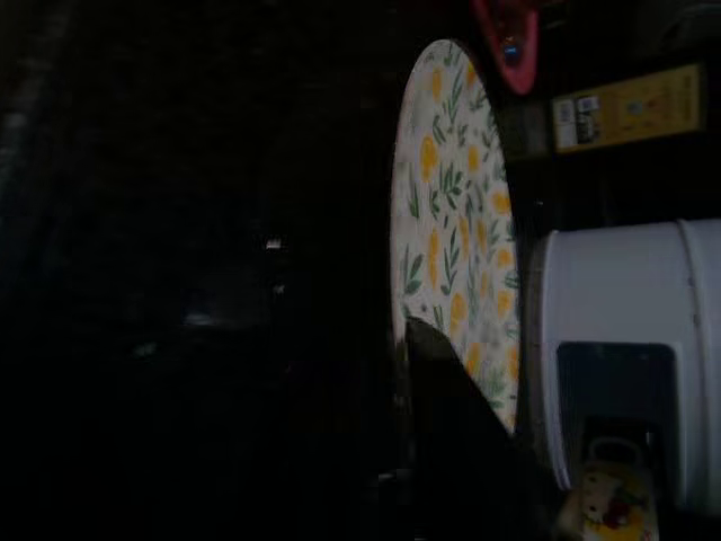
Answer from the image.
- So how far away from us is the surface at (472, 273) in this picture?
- About 0.222 m.
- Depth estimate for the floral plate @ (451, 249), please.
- About 0.192 m.
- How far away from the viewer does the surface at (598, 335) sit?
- About 0.320 m.
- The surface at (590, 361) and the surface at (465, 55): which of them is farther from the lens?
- The surface at (590, 361).
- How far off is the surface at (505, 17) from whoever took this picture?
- About 0.272 m.
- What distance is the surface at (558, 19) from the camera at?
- About 0.448 m.
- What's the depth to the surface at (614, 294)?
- About 0.325 m.
